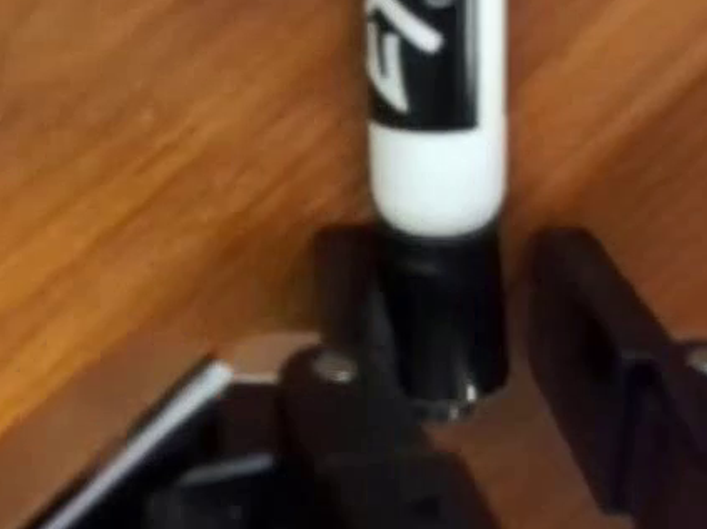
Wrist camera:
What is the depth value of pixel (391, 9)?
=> 14.6cm
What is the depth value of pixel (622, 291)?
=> 14.9cm
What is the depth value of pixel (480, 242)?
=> 16.2cm
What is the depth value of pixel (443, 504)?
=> 10.1cm
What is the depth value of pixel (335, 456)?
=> 11.0cm
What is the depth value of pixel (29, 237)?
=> 16.7cm
